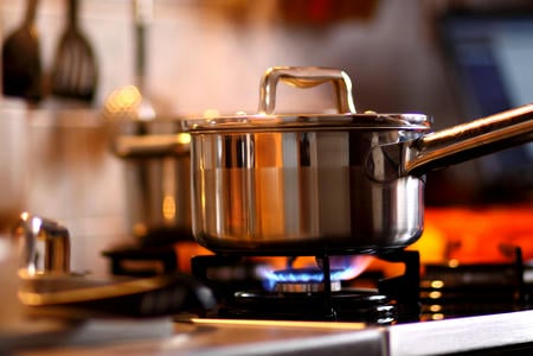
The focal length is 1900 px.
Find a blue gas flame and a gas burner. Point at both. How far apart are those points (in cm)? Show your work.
Blue gas flame: pixel (314, 272), depth ≈ 140.4 cm
Gas burner: pixel (312, 291), depth ≈ 137.0 cm
Gap across the image ≈ 1.2 cm
Depth gap = 140.4 − 137.0 = 3.4 cm
Total distance = √(gap across the image² + depth gap²) = √(1.2² + 3.4²) = 3.6 cm
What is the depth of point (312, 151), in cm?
133.2
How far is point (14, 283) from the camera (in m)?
1.182
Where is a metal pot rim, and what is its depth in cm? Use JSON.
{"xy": [309, 121], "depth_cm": 132.6}
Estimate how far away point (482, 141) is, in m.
1.321
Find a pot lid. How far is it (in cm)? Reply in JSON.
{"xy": [308, 119], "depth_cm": 132.5}
